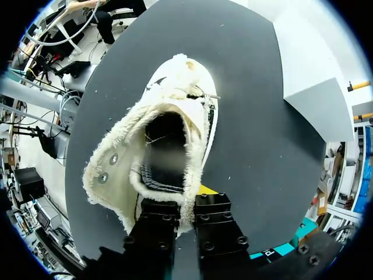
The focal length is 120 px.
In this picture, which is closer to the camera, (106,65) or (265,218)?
(106,65)

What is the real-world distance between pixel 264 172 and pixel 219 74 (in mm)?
187

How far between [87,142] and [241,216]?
298 mm

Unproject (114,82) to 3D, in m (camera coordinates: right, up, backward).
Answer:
(-0.122, 0.093, -0.162)

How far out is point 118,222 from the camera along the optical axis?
6.04 inches

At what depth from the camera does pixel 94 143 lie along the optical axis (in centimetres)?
15.5

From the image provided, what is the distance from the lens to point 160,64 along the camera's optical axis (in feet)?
0.558

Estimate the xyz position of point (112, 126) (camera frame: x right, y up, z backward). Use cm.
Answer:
(-11.3, 1.8, -15.9)

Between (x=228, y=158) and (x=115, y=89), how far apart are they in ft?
0.682

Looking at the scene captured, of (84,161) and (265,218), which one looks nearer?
(84,161)

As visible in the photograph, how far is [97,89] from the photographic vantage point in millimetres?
158

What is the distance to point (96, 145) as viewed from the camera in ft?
0.510

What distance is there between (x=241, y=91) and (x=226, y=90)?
1.09 inches

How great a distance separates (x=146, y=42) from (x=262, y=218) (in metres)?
0.419

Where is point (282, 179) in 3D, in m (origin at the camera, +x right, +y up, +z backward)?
(0.194, -0.084, -0.186)

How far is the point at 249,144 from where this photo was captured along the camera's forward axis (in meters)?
0.180

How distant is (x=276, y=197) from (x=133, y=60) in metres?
0.377

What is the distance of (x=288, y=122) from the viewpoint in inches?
7.54

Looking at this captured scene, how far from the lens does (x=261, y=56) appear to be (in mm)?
192

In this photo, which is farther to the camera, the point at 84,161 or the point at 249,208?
the point at 249,208

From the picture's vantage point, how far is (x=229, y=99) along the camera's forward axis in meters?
0.179
